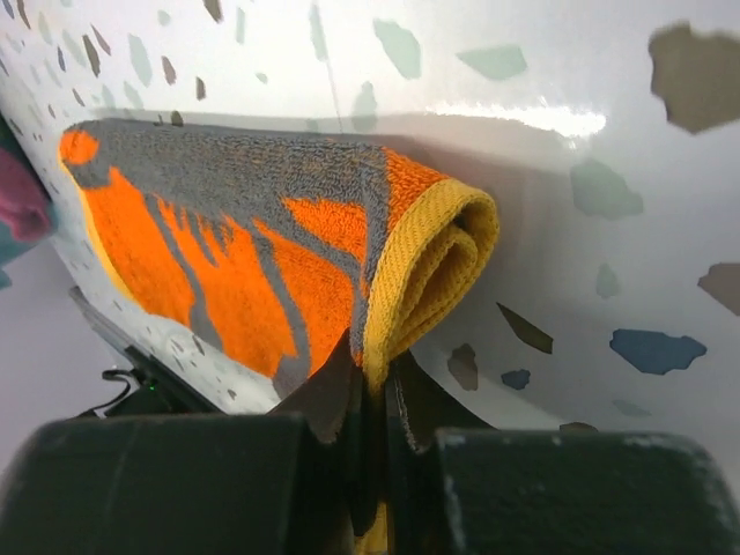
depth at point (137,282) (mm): 283
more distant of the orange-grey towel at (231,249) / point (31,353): point (31,353)
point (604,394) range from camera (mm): 115
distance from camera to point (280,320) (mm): 191
